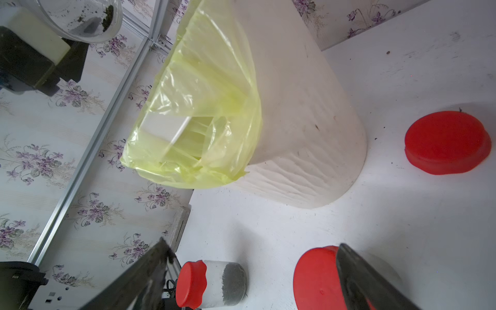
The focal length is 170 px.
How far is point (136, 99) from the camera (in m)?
0.696
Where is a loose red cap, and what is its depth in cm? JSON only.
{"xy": [447, 142], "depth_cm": 20.0}
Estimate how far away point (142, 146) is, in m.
0.138
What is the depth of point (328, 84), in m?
0.200
